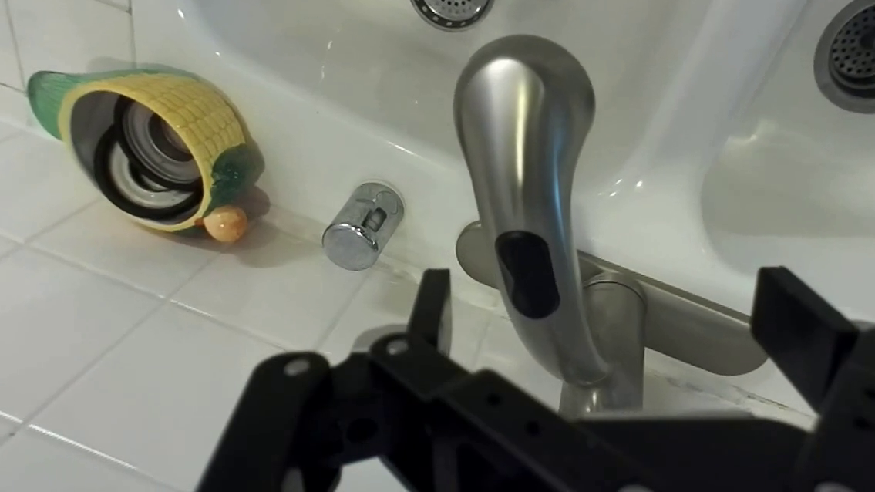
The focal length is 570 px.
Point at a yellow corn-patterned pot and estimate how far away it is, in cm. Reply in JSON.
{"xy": [77, 99], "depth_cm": 39.8}
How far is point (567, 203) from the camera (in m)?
0.203
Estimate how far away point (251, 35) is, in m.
0.429
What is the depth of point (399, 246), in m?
0.471
